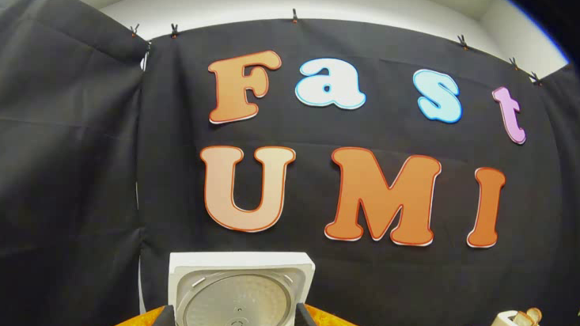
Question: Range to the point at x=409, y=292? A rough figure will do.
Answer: around 26 inches

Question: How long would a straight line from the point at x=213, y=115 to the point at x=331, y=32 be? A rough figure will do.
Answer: around 23 inches

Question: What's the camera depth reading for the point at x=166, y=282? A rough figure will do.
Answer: around 31 inches

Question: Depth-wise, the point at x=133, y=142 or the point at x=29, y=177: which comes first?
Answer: the point at x=29, y=177

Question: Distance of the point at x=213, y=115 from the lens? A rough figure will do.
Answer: around 33 inches

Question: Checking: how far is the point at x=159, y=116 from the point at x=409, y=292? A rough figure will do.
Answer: around 45 inches

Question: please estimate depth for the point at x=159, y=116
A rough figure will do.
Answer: around 34 inches

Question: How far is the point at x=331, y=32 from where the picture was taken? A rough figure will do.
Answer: around 34 inches

